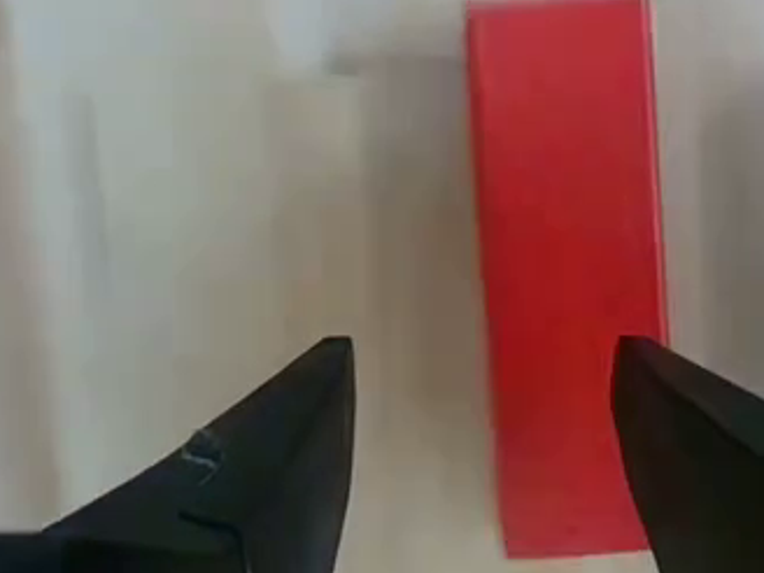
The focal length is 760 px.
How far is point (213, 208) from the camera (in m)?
0.137
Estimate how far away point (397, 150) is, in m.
0.136
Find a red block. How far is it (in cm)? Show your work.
Location: (560, 50)
Edges: (486, 280), (663, 269)
Span in pixels = sqrt((663 - 486)**2 + (280 - 269)**2) = 177 px
Physical span ~ 2.7 cm
Depth = focal length * physical span / span in pixels = 760 * 2.7 / 177 = 11.6 cm
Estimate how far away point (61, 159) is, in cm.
13.7
